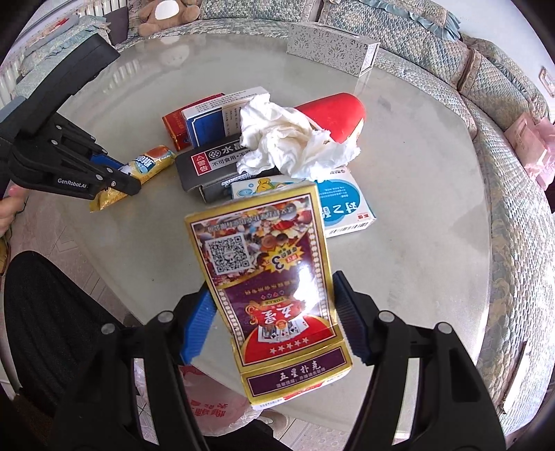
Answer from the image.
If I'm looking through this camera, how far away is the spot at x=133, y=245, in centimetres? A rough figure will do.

16 cm.

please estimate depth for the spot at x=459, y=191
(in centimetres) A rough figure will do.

Roughly 23 cm.

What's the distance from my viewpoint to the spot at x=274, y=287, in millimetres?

About 97 mm from the camera.

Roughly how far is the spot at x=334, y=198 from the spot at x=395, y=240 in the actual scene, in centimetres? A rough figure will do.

It's about 8 cm.

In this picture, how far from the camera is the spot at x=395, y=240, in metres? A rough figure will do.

Depth: 0.18 m.

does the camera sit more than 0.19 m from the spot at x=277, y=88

yep

